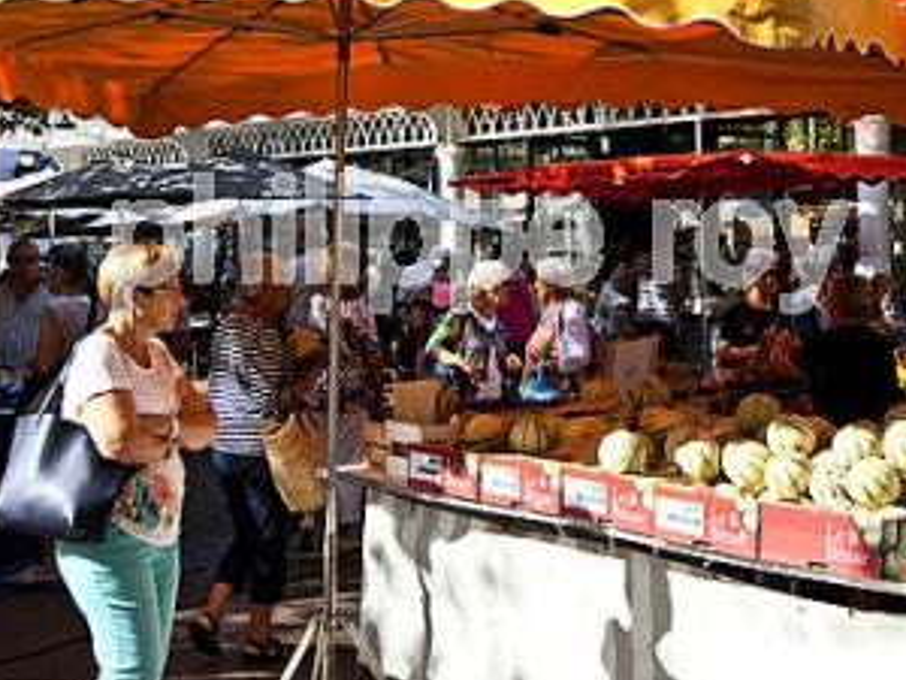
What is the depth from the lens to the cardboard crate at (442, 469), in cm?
542.2
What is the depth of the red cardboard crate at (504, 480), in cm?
515.2
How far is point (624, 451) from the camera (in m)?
4.91
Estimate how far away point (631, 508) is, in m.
4.72
